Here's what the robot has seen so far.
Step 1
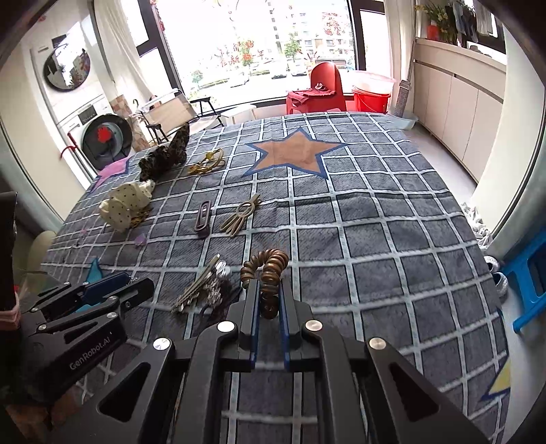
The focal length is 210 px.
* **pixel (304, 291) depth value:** 152 millimetres.
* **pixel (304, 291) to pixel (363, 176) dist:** 155 millimetres.
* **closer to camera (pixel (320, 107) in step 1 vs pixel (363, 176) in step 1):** Pixel (363, 176) in step 1.
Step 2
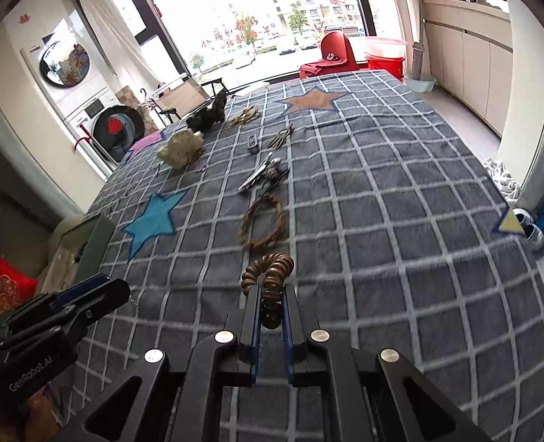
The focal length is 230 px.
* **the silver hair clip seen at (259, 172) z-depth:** 270 millimetres.
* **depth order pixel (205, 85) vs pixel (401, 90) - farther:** Pixel (205, 85).
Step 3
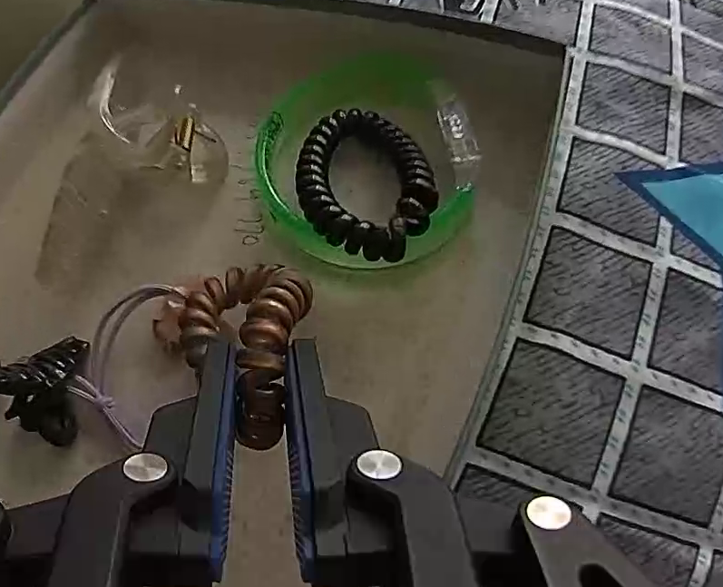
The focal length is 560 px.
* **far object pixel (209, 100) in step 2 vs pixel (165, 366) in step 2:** Pixel (209, 100) in step 2.
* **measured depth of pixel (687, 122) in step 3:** 185 millimetres.
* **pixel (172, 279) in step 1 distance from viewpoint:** 181 millimetres.
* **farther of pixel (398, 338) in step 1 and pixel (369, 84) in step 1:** Pixel (369, 84) in step 1.
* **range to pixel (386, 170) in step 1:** 224 millimetres.
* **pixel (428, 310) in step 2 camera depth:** 125 millimetres.
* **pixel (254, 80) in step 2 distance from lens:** 1901 millimetres.
